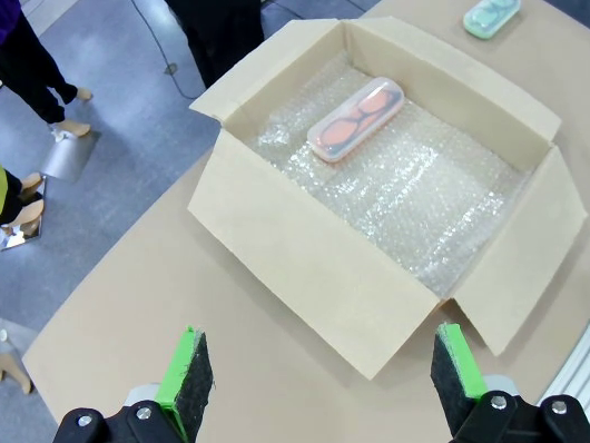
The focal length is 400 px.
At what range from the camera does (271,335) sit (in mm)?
501

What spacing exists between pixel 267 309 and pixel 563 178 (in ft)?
1.37

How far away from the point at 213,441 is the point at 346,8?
207.4 cm

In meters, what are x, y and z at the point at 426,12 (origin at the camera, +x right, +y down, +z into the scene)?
(0.249, -0.399, 0.671)

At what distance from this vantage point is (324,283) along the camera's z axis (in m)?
0.45

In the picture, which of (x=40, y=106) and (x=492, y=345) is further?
(x=40, y=106)

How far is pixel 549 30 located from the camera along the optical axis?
61.8 cm

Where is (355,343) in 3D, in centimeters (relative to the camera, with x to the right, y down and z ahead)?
(6.8, 13.7, 43.7)

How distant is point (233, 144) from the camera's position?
0.51 m

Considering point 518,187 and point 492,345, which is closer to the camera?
point 492,345

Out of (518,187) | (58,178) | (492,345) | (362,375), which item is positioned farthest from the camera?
(58,178)

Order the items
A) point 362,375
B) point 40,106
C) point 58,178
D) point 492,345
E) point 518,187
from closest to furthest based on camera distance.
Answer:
1. point 492,345
2. point 362,375
3. point 518,187
4. point 40,106
5. point 58,178

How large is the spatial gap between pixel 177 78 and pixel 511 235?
76.26 inches

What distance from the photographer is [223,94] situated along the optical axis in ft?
1.86

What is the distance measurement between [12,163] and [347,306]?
236.9 cm

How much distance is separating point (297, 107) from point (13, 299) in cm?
182.0

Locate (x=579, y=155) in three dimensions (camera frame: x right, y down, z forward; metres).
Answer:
(0.447, -0.106, 0.520)

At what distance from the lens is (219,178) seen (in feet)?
1.71

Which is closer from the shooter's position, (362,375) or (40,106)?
(362,375)

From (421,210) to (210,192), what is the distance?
0.28m

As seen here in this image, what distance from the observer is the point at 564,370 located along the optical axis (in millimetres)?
531

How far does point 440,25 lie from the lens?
2.144 ft

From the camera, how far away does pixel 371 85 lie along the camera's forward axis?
586 mm
